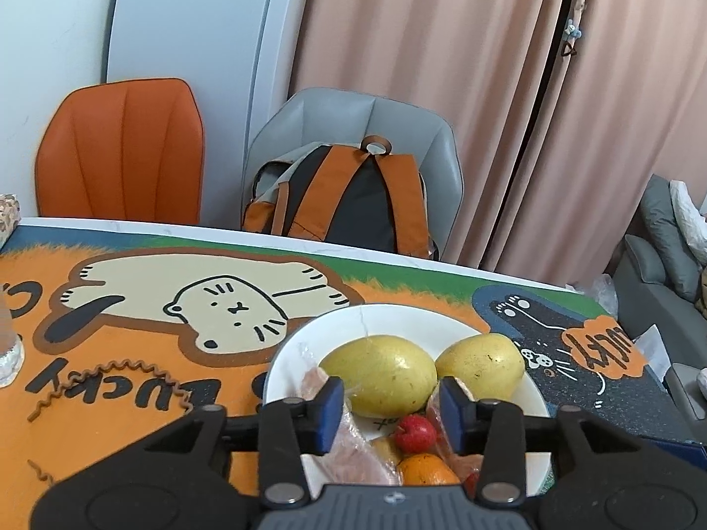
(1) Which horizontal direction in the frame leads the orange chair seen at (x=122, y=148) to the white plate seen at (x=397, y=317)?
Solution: right
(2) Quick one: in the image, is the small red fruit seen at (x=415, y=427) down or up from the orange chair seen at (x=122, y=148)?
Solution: down
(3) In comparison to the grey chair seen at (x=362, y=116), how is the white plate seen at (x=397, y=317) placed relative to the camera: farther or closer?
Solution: closer
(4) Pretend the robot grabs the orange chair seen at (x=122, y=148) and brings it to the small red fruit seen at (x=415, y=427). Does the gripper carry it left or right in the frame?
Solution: right
